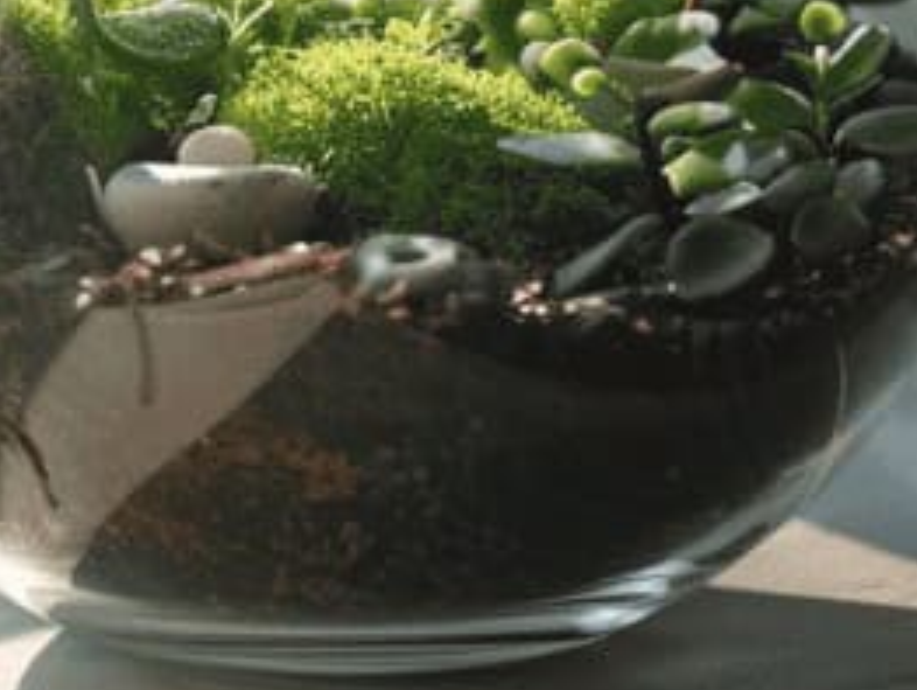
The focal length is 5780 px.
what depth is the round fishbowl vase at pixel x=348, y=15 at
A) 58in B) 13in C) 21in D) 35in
D
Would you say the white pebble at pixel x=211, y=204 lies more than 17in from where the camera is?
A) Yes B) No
A
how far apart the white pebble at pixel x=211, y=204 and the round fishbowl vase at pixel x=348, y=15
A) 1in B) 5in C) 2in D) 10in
C
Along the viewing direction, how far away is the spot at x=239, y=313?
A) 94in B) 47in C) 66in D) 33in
D
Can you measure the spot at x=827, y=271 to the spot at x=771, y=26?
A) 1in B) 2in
B
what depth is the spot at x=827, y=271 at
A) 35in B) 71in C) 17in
A
